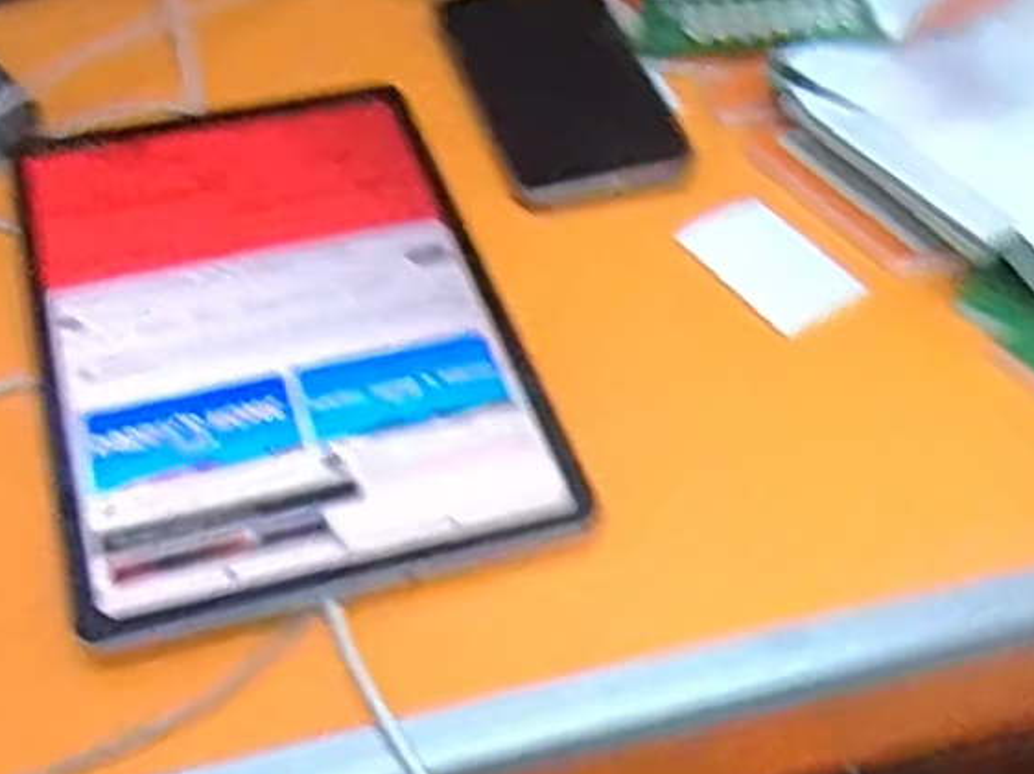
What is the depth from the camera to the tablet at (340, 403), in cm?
50.9
